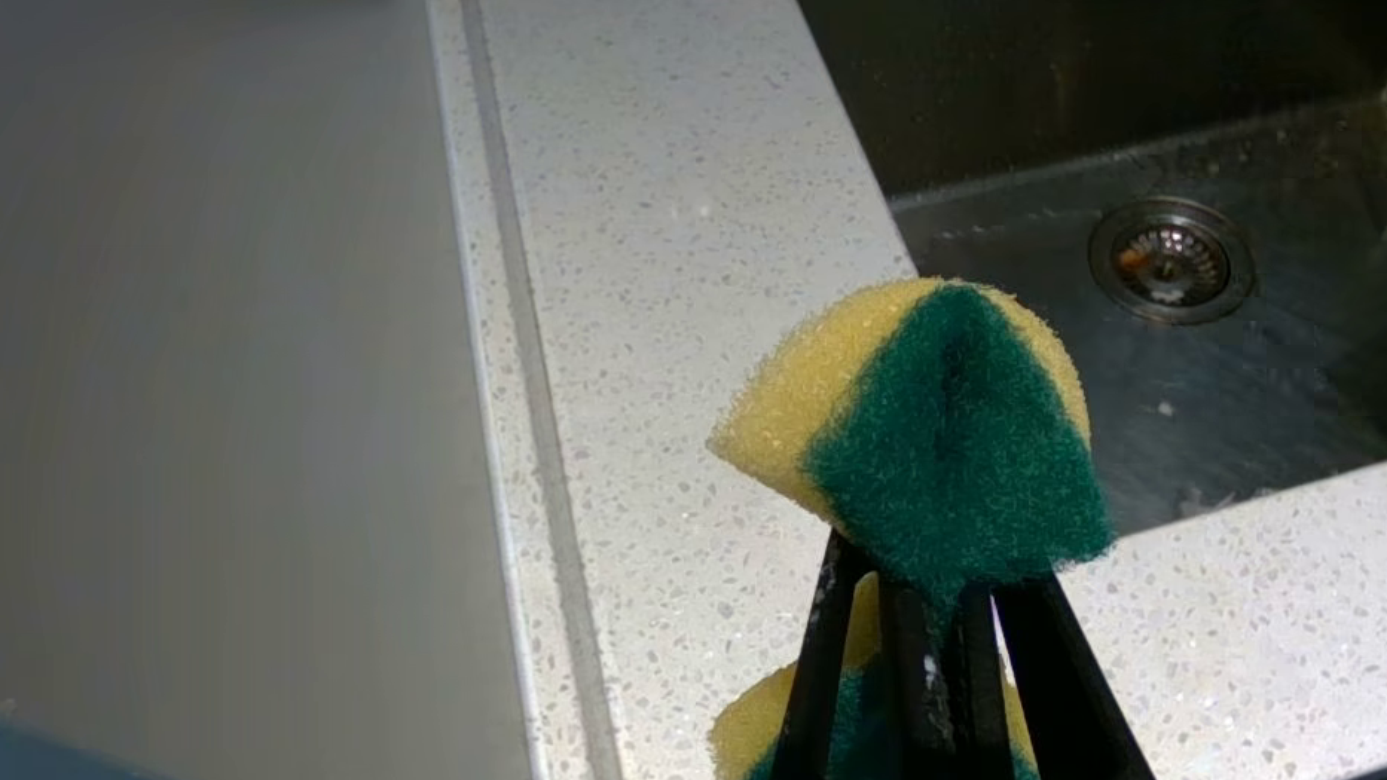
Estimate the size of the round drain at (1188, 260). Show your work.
True size ≈ 11.7 cm
Endpoints: (1090, 260), (1250, 260)
Apparent size = 1250 - 1090 = 160 px
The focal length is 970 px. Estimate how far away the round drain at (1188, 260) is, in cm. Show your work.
Distance from the camera = focal length * true size / apparent size = 970 * 11.7 / 160 = 70.9 cm
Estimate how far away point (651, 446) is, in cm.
36.2
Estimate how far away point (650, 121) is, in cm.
45.6
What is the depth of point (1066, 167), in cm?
72.8
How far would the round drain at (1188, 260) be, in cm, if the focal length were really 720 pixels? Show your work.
Distance from the camera = focal length * true size / apparent size = 720 * 11.7 / 160 = 52.6 cm
